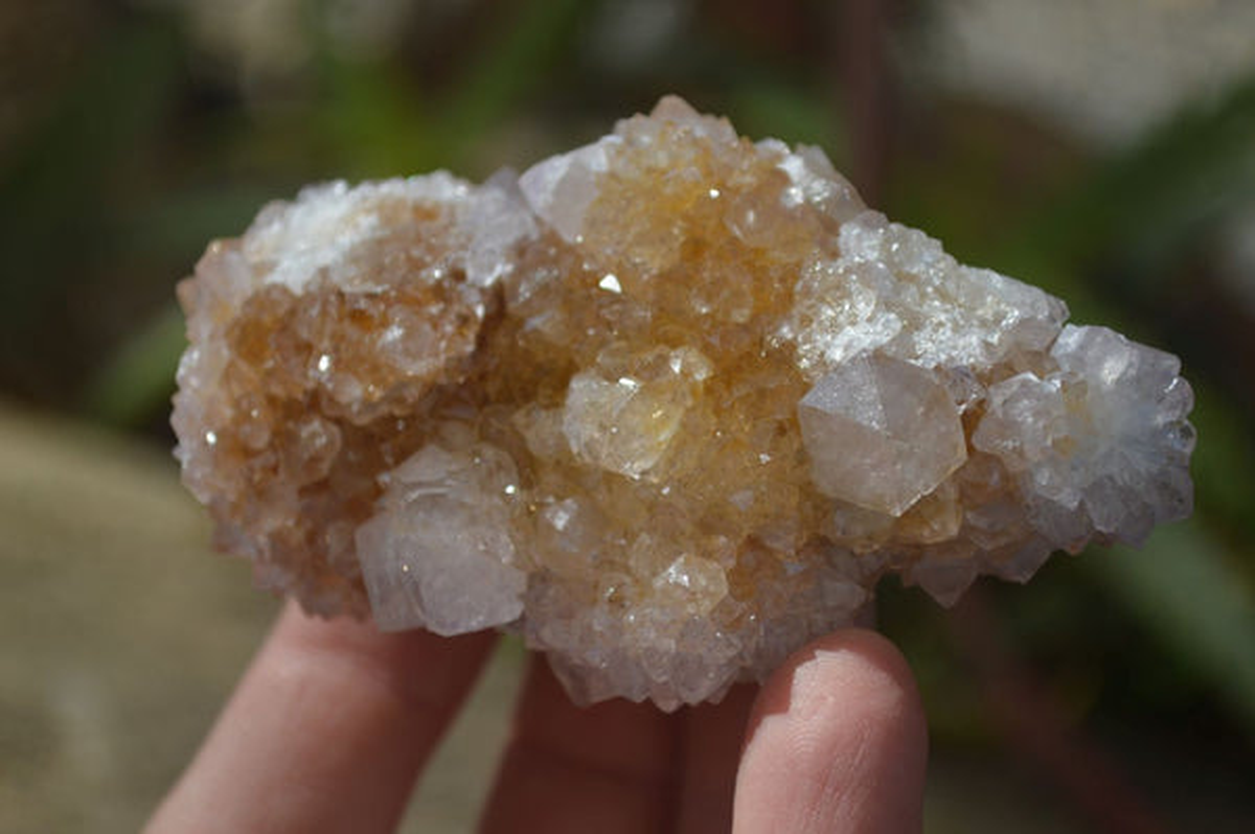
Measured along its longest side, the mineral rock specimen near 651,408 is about nine centimetres.
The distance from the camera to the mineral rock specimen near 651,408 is nineteen centimetres.
